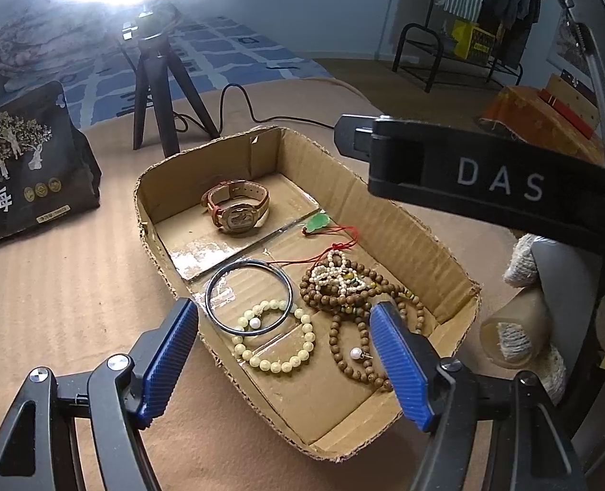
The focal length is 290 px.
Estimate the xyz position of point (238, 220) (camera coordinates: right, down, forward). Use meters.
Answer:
(-0.057, -0.022, 0.258)

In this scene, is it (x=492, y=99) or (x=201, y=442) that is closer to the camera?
(x=201, y=442)

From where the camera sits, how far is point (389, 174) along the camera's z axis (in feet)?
0.21

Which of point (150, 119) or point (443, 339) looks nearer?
point (443, 339)

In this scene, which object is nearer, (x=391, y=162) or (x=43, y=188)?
(x=391, y=162)

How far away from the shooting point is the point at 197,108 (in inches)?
12.64

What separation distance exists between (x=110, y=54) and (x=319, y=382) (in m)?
1.06

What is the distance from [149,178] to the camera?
0.758 feet

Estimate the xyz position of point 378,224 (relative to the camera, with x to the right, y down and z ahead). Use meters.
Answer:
(0.069, -0.019, 0.259)

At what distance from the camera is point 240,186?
292 millimetres

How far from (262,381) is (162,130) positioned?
0.26 metres

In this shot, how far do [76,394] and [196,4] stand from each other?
165.7 cm

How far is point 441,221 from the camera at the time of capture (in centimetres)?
32.7

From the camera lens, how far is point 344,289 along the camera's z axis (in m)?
0.23

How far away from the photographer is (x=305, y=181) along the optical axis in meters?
0.31

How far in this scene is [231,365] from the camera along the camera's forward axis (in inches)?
6.52

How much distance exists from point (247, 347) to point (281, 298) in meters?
0.05
